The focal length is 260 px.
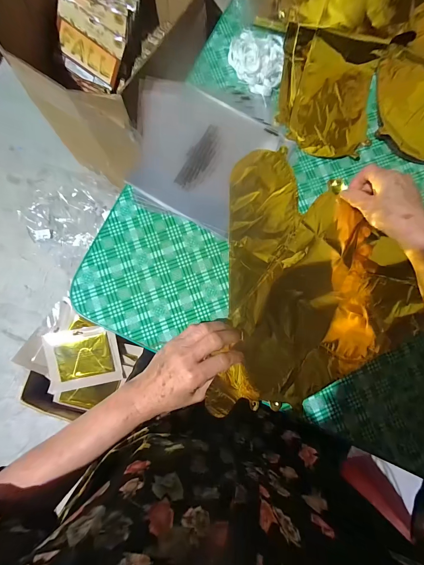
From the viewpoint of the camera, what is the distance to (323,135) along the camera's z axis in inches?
16.86

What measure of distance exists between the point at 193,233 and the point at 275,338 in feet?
0.654

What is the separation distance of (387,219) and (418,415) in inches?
10.97

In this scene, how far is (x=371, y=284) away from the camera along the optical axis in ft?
1.302

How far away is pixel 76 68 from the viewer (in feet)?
2.637

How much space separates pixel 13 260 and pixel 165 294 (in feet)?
3.285

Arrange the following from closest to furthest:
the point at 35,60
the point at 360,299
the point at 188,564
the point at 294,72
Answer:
1. the point at 188,564
2. the point at 360,299
3. the point at 294,72
4. the point at 35,60

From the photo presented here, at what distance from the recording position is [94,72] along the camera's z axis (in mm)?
811

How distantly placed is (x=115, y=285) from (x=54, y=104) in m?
0.640

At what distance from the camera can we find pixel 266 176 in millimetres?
404

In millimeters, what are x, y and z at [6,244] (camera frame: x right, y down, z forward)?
(-829, -153, 1028)

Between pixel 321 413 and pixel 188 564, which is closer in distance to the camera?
pixel 188 564

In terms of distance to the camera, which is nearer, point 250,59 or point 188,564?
point 188,564

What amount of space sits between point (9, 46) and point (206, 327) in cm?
90.2

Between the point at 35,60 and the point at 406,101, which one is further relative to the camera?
the point at 35,60

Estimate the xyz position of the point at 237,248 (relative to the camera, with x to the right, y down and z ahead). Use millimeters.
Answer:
(38, -52, 390)

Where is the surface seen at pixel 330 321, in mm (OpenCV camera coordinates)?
(175, 58, 380)

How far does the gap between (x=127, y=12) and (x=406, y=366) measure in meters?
1.122

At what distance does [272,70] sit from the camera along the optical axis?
1.414 ft

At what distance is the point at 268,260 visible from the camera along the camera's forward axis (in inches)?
15.32

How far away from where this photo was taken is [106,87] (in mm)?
830

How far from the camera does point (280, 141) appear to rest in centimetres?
41.5

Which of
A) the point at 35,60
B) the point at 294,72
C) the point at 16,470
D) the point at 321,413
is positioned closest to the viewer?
the point at 16,470
